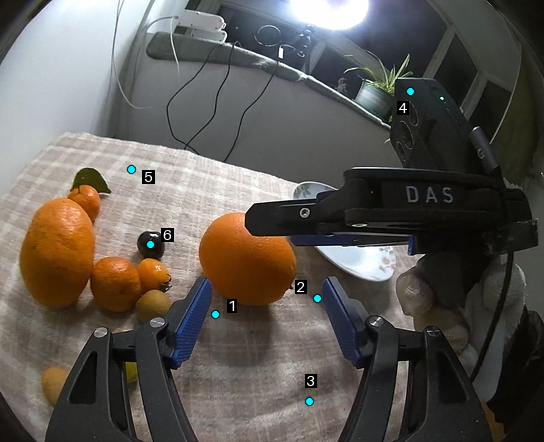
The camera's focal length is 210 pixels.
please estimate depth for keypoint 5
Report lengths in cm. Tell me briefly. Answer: The depth of keypoint 5 is 21.5 centimeters.
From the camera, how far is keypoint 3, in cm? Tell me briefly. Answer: Keypoint 3 has a depth from the camera of 11.6 centimeters.
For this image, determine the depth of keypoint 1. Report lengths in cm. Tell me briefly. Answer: From the lens, keypoint 1 is about 14.8 centimeters away.
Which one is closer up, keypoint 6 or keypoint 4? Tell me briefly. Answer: Of keypoint 6 and keypoint 4, nearest the camera position is keypoint 4.
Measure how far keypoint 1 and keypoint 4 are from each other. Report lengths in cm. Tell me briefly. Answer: The real-world distance between keypoint 1 and keypoint 4 is approximately 20.4 centimeters.
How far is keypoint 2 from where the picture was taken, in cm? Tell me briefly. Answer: In this image, the depth of keypoint 2 is roughly 20.0 centimeters.
